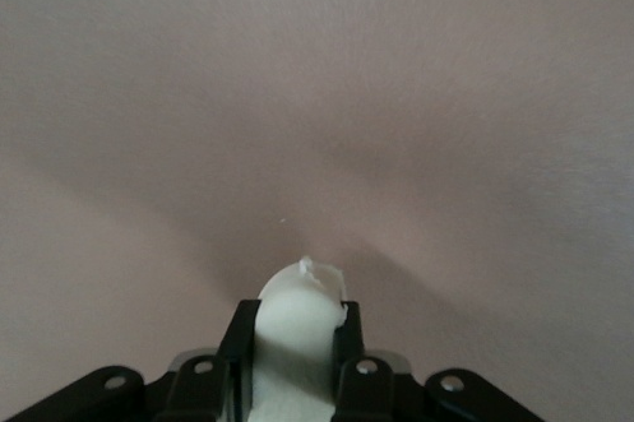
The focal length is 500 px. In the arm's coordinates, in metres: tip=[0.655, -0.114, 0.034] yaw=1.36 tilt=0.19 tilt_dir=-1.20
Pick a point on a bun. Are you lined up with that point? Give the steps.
Bun: pixel (295, 355)
Going straight down, the gripper lands at: (296, 349)
Offset right in the image ≈ 0.005 m
Offset up in the image ≈ 0.014 m
Image right, in the arm's axes = (cos(yaw), sin(yaw)) = (cos(1.36), sin(1.36)) = (0.209, 0.978)
Image up, in the arm's axes = (-sin(yaw), cos(yaw)) = (-0.978, 0.209)
Move = offset right * image right + offset up * image up = 0.005 * (0.209, 0.978) + 0.014 * (-0.978, 0.209) = (-0.013, 0.008) m
New position = tip + move = (0.655, -0.114) + (-0.013, 0.008) = (0.642, -0.106) m
Distance to move = sqrt((-0.013)^2 + 0.008^2) = 0.015 m
Lined up (within 0.02 m)? 0.015 < 0.02, so yes
